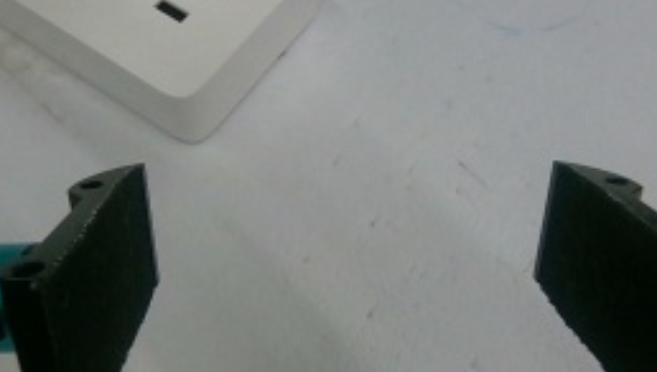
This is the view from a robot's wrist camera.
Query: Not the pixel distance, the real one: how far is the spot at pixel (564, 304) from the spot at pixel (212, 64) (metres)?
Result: 0.133 m.
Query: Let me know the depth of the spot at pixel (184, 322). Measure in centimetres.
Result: 17.8 cm.
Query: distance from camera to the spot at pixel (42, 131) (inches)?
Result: 8.0 in.
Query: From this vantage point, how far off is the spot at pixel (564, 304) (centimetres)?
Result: 10.6 cm.
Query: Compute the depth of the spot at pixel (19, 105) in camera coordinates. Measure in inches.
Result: 8.2 in.
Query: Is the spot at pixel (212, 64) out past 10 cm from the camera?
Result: Yes.
